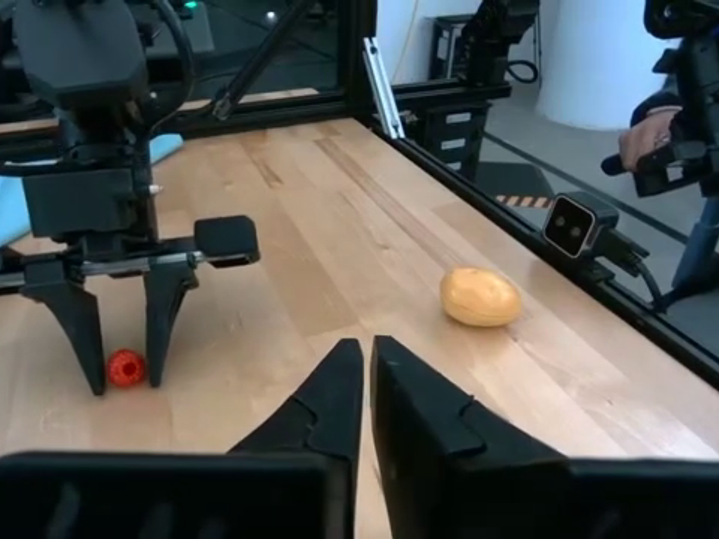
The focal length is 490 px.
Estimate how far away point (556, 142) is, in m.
3.039
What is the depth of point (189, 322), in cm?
36.3
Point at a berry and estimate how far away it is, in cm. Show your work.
Position in the image: (125, 367)
Edge pixels: (125, 349), (125, 388)
Span in pixels = 388 - 349 = 39 px
True span ≈ 2.5 cm
Depth = focal length · true span / span in pixels = 490 · 2.5 / 39 = 31.4 cm
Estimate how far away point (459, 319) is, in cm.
35.3
